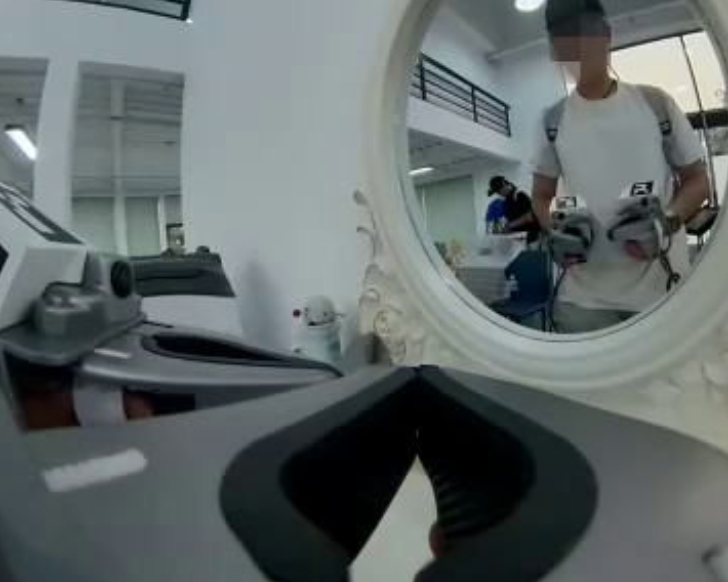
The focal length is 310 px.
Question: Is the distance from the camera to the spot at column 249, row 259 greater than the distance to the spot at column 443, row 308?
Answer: Yes.

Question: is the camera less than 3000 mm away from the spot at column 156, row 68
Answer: Yes.

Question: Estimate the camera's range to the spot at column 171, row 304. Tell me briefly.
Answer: Approximately 680 mm.

